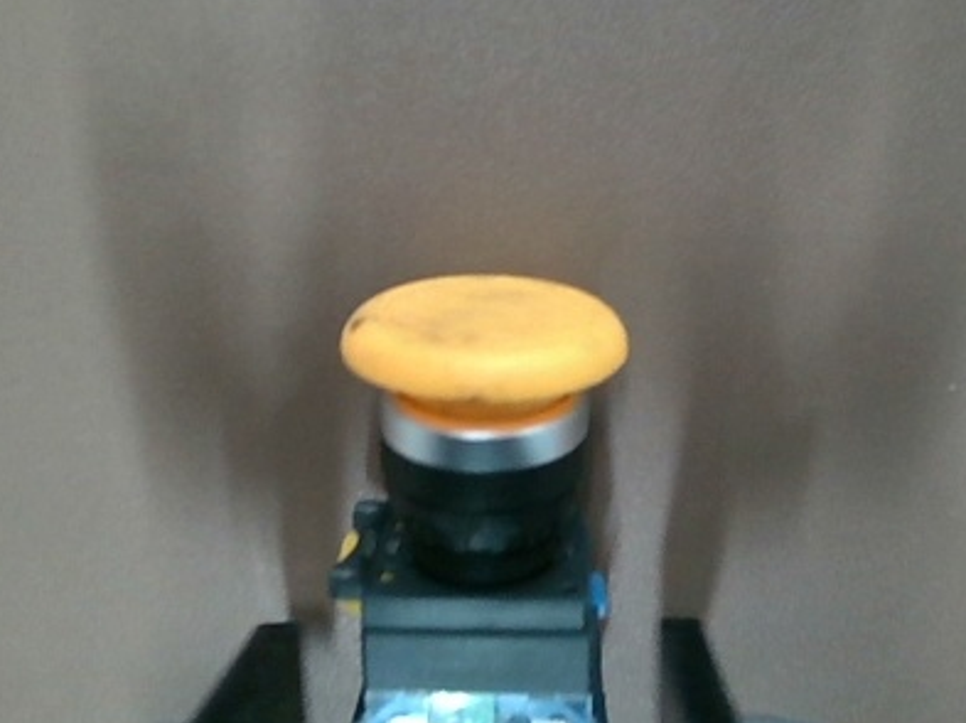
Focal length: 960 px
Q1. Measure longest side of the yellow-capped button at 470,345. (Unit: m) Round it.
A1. 0.04 m

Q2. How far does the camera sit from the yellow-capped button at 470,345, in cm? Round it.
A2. 12 cm

